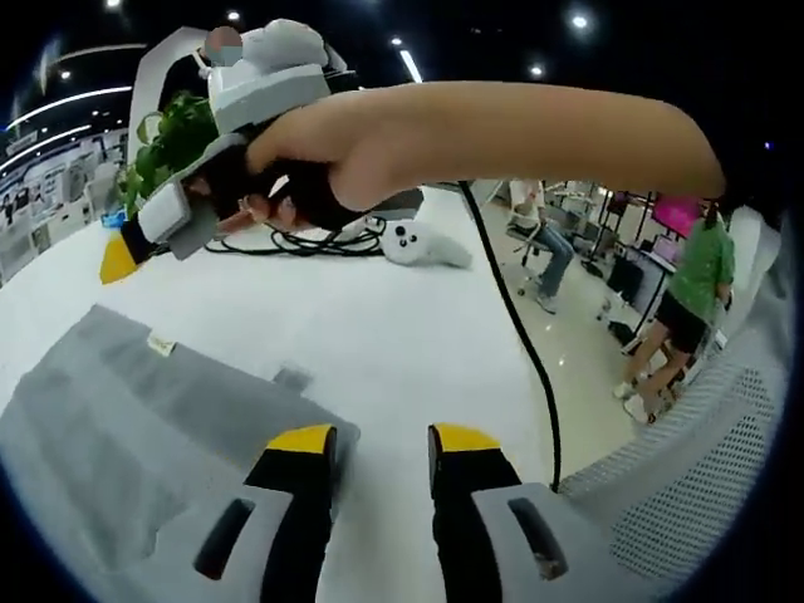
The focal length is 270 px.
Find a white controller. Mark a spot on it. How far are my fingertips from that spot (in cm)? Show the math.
Where the fingertips would meet: at (388, 409), depth ≈ 12.4 cm
White controller: at (411, 244), depth ≈ 36.5 cm
Ahead = object depth − fingertip depth = 36.5 − 12.4 = 24.1 cm
Right of the fingertips ≈ 2.7 cm
Down from the fingertips ≈ -13.7 cm
Distance = √(ahead² + right² + down²) = √(24.1² + 2.7² + (-13.7)²) = 27.9 cm
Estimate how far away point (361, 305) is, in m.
0.268
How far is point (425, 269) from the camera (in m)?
0.373
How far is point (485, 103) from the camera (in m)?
0.078
